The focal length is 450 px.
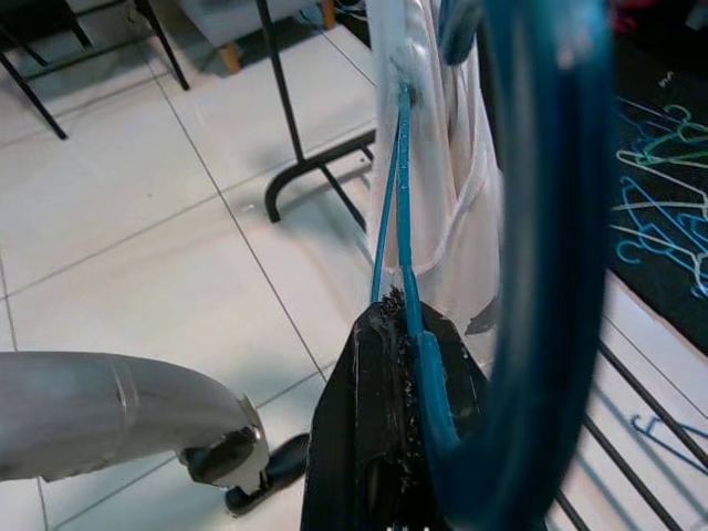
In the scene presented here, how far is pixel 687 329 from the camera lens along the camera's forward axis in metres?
0.824

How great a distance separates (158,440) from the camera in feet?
1.355

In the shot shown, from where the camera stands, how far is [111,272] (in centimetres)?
99.0

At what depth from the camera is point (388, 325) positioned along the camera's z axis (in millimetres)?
83

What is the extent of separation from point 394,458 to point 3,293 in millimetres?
1206

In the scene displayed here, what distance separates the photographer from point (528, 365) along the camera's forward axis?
0.187ft

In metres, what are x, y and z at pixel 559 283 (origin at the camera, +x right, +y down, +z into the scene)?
(0.025, 0.003, 0.056)

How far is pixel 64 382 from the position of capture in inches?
13.16

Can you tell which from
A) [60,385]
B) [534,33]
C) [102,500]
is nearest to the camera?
[534,33]

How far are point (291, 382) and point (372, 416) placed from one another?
821mm

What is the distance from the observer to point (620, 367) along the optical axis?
795mm

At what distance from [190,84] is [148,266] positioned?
61.3 centimetres

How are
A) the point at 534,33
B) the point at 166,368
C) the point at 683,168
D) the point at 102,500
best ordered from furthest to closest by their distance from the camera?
the point at 683,168
the point at 102,500
the point at 166,368
the point at 534,33

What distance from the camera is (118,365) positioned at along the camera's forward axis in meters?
0.384

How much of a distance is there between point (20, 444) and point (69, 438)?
0.033m

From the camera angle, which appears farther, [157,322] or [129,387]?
[157,322]

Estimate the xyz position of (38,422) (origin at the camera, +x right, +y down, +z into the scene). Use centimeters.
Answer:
(-22.0, 11.2, 31.0)

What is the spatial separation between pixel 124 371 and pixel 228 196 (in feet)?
2.470

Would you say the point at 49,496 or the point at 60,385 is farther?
the point at 49,496

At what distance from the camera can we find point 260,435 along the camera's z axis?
0.551 metres

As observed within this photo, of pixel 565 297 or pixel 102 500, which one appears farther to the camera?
pixel 102 500

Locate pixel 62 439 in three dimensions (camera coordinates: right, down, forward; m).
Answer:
(-0.214, 0.131, 0.327)

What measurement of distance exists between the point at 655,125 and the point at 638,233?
0.320 metres
